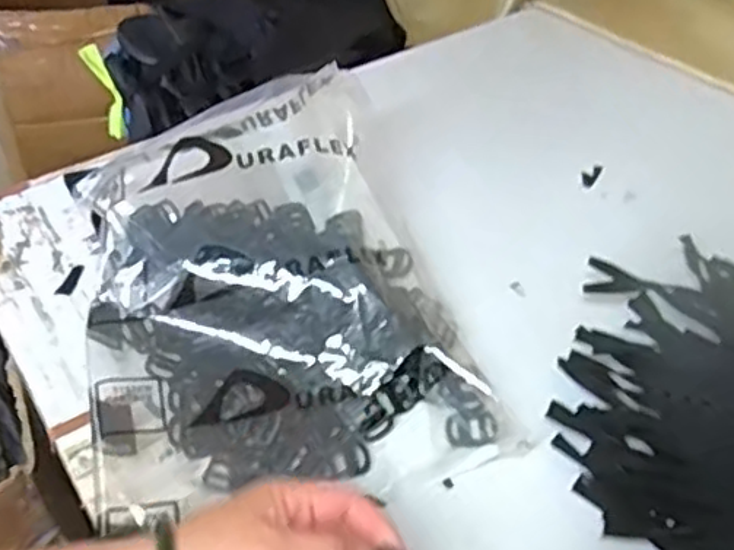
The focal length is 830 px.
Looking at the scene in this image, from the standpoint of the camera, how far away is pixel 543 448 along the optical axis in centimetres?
57.6

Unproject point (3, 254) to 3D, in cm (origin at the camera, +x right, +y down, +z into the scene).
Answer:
(-30.3, -1.7, 68.7)

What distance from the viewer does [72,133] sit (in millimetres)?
1331

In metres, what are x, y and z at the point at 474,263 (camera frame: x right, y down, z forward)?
(0.091, -0.010, 0.699)

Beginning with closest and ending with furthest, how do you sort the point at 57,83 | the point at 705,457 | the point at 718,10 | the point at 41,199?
the point at 705,457 → the point at 41,199 → the point at 718,10 → the point at 57,83

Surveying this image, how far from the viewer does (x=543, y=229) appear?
0.735m

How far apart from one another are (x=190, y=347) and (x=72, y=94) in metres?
0.825

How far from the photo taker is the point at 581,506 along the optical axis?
0.550 metres

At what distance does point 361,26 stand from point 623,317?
54.3cm

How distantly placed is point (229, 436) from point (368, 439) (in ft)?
0.317

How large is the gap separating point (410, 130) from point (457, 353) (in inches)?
10.76

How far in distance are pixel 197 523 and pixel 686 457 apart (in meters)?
0.320

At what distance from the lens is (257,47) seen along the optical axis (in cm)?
105.8

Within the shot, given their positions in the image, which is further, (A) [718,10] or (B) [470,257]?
(A) [718,10]

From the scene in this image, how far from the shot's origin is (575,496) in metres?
0.556

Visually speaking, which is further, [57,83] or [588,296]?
[57,83]

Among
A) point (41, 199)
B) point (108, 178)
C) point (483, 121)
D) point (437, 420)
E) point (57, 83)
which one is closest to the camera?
point (437, 420)

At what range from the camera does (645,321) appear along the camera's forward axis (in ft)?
2.175

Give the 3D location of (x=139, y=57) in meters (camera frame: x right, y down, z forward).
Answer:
(-0.296, -0.283, 1.079)

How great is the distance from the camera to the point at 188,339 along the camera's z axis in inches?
24.02

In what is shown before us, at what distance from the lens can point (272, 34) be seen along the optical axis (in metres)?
1.072

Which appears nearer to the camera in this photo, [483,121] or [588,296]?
[588,296]

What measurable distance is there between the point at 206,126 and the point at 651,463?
0.412 m
